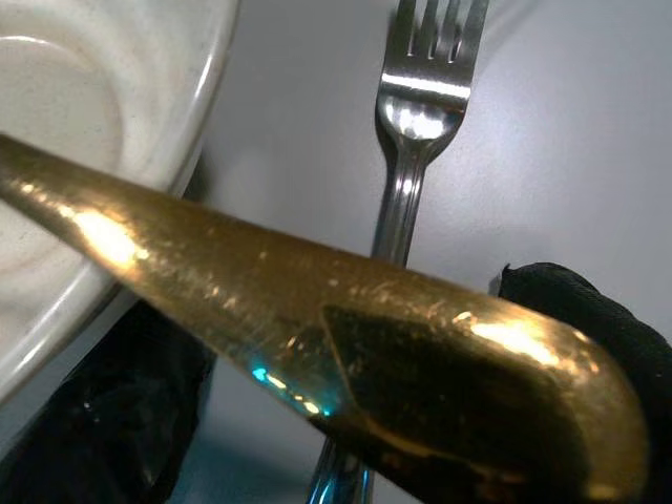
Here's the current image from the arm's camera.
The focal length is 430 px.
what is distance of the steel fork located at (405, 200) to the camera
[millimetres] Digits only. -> 102
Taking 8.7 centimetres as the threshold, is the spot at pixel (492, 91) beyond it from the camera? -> yes
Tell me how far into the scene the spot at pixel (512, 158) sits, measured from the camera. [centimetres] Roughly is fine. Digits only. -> 11
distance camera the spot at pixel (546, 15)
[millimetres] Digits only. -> 114
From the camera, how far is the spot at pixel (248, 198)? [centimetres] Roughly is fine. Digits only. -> 11
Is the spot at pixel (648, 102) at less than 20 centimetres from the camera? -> yes
